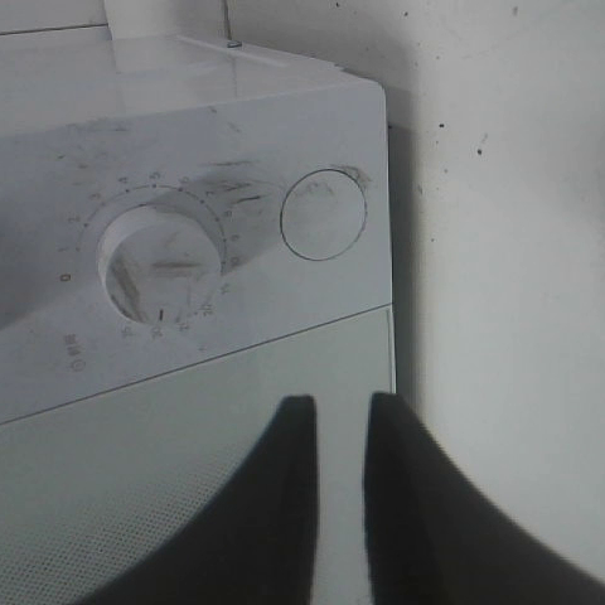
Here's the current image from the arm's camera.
- Does the knob at x=156, y=255 measure wider than 70 mm across? Answer yes or no.
- No
